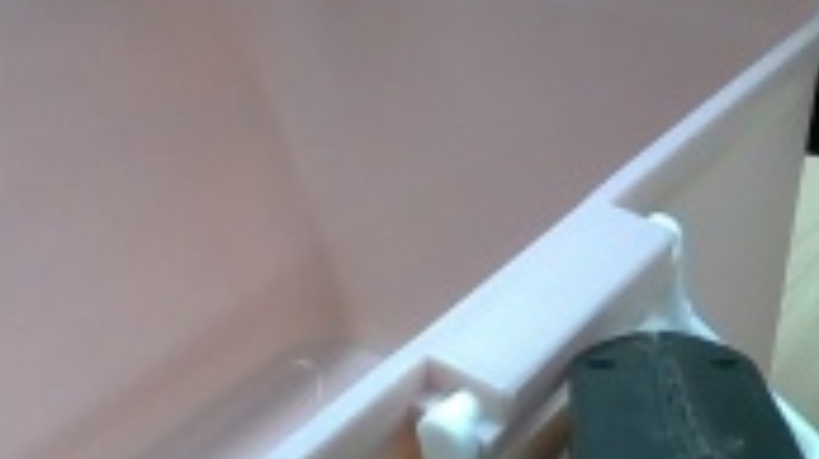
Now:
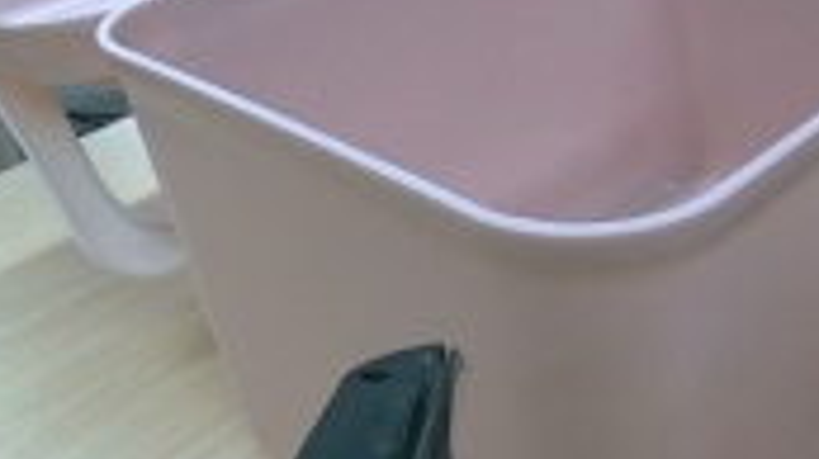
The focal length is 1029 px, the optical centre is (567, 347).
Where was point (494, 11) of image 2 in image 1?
out of view
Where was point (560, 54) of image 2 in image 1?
[87, 218]
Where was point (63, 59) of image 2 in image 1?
out of view
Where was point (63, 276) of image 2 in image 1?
out of view
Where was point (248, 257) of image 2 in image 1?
out of view
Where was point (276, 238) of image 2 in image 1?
out of view
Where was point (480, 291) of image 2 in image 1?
out of view
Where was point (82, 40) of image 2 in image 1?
out of view
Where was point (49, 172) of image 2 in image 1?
out of view
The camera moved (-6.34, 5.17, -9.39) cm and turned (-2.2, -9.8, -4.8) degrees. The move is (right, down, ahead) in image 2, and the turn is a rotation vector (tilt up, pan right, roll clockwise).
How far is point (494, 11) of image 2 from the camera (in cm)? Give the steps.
Same point in image 1: out of view, so can't triangulate
Depth by eye ≈ 31.4 cm
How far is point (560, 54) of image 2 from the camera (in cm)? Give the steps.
Same point in image 1: (87, 218)
Lens distortion: small
With the camera's turn undone = (87, 218) rotated by (2.2, 9.8, 4.8) degrees = (298, 156)
Shift in x = 298 - 560 = -262 px
Pixels from centre = 298 - 567 = -269 px
Depth = (focal length × move right - pixels from centre × move ahead) / shift = (1029 × (-6.34) - (-269) × (-9.39)) / (-262) = (-6523.86 - 2525.91) / (-262) = -9049.77 / (-262) = 34.5 cm
